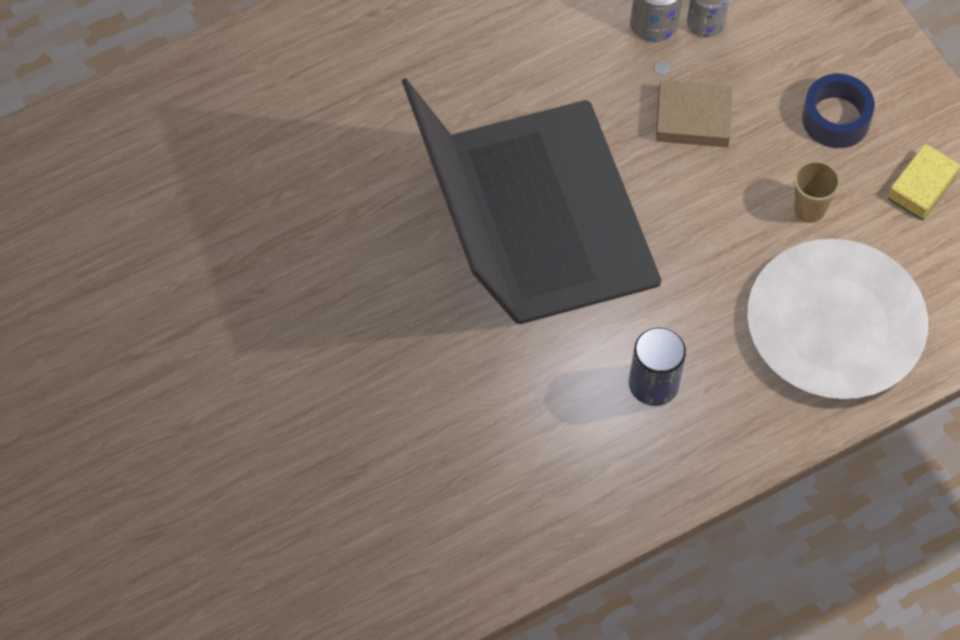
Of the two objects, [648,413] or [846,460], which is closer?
[648,413]

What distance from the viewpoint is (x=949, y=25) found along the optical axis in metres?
5.628

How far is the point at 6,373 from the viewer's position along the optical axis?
4.313 meters

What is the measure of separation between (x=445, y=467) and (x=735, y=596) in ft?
3.181

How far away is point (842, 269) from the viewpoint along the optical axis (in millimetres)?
4431

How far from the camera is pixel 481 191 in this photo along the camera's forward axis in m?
4.468

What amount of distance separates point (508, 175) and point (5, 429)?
0.834 m

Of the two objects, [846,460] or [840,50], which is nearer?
[840,50]

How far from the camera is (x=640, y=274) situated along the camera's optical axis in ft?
14.471

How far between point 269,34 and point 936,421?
4.674 ft

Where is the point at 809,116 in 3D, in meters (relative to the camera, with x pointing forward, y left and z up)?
(4.513, -0.495, 0.305)

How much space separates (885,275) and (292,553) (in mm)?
969

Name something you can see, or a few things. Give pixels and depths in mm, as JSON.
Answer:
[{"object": "laptop", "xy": [539, 209], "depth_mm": 4456}, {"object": "can", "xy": [657, 366], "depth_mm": 4230}]

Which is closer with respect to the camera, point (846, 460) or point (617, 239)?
point (617, 239)

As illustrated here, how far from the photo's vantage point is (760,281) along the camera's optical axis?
14.439 ft

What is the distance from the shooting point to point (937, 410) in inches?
206.59

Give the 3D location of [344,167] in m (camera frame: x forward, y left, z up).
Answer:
(4.493, 0.202, 0.228)

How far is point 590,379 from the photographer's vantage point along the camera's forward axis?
4.340 m
